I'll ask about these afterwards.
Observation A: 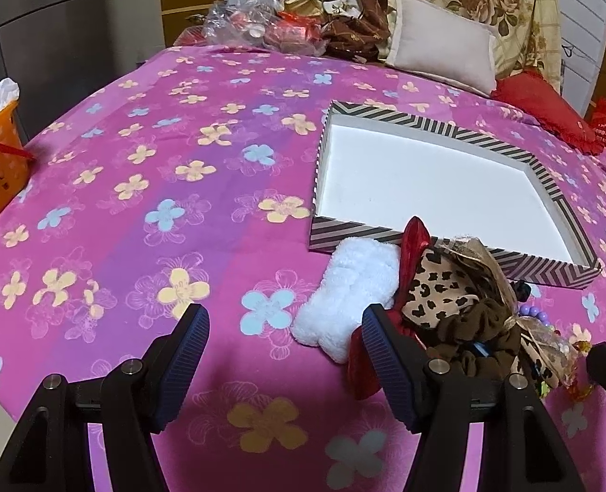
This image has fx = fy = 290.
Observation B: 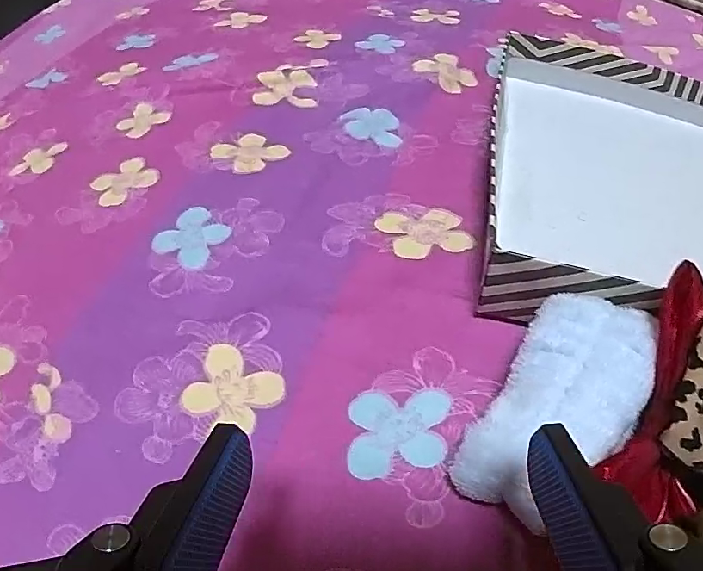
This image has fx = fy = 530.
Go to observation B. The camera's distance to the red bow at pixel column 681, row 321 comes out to 0.147 m.
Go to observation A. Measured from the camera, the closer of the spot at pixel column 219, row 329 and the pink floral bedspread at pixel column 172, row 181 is the spot at pixel column 219, row 329.
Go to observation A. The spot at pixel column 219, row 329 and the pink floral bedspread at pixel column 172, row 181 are 0.176 m apart.
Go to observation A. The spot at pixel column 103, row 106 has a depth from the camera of 0.420 m.
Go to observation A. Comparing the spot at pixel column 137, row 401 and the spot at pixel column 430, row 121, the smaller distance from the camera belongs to the spot at pixel column 137, row 401.
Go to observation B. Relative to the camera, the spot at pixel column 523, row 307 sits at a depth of 0.200 m.
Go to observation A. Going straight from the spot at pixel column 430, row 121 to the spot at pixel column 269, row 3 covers 0.825 m.
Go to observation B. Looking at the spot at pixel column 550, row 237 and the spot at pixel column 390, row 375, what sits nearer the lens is the spot at pixel column 390, row 375.
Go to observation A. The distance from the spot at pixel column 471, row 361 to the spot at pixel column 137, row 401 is 0.157 m.
